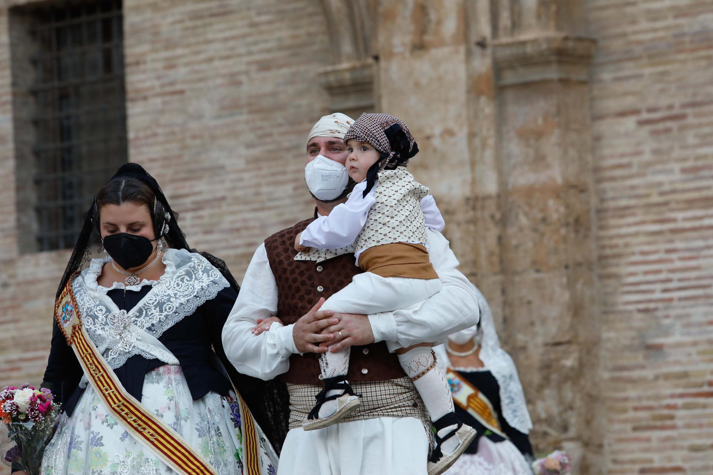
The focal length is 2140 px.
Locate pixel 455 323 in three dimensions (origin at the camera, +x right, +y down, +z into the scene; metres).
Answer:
(0.32, 0.28, 6.89)

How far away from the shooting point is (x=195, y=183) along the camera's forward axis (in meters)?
18.2

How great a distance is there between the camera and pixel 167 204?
8273 mm

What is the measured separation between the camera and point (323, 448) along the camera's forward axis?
6.90 meters

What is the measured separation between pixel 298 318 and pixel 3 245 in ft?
41.9

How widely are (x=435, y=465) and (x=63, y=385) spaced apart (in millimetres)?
1848

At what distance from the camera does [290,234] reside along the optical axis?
7383 millimetres

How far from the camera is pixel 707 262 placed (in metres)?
14.6

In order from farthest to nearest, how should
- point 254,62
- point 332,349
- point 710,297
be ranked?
point 254,62 → point 710,297 → point 332,349

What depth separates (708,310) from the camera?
14.6 meters

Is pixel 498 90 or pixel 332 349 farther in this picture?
pixel 498 90

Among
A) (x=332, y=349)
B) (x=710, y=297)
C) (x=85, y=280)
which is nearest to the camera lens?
(x=332, y=349)

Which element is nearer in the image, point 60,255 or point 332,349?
point 332,349

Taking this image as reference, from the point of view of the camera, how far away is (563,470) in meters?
11.7

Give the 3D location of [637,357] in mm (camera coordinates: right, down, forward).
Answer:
(1966, 839, 14969)

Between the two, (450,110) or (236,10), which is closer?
(450,110)

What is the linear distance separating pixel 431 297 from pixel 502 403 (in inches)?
193

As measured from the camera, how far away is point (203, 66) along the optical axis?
18.3 metres

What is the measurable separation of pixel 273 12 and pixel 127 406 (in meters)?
10.6

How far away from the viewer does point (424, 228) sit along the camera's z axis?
23.5 ft

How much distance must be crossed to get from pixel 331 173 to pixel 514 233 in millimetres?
7773

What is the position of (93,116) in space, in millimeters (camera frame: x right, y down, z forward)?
(-2458, -1130, 20031)

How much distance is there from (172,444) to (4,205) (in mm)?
12462
